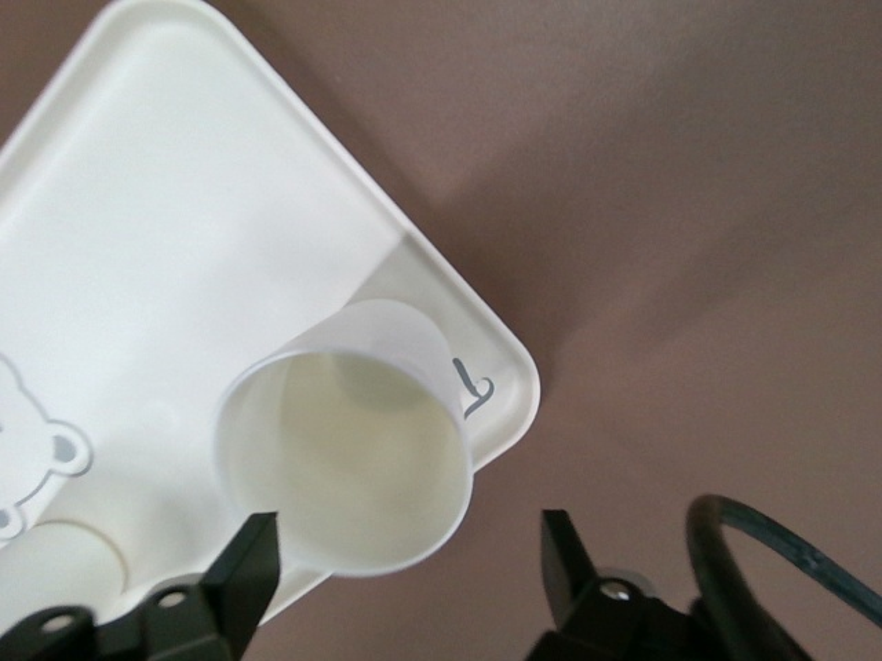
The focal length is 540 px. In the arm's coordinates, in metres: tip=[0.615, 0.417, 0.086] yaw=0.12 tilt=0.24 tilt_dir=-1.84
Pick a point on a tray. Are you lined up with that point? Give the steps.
Tray: at (188, 219)
Going straight down, the gripper lands at: (409, 526)
Error right in the picture ≈ -0.098 m
Error up in the picture ≈ 0.084 m
Picture right, in the arm's axes = (cos(yaw), sin(yaw)) = (cos(0.12), sin(0.12)) = (0.993, 0.120)
Picture up, in the arm's axes = (-sin(yaw), cos(yaw)) = (-0.120, 0.993)
Move = error right × picture right + error up × picture up = -0.098 × (0.993, 0.120) + 0.084 × (-0.120, 0.993) = (-0.107, 0.072) m
New position = tip + move = (0.615, 0.417) + (-0.107, 0.072) = (0.508, 0.489) m
Distance to move = √((-0.107)² + 0.072²) = 0.129 m
Lined up (within 0.02 m)? 0.129 ≥ 0.02, so no
